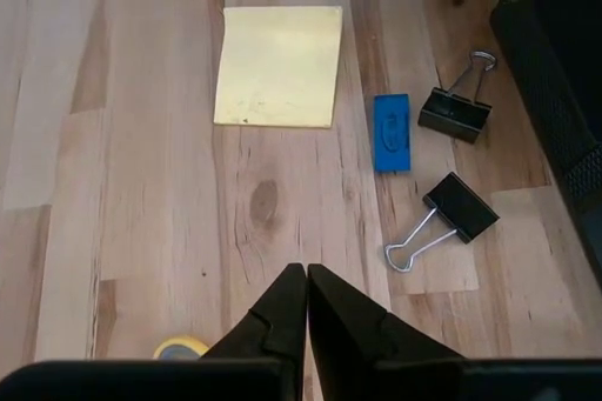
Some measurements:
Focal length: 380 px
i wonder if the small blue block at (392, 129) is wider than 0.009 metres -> Yes.
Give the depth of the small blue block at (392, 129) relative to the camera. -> Close to 0.214 metres.
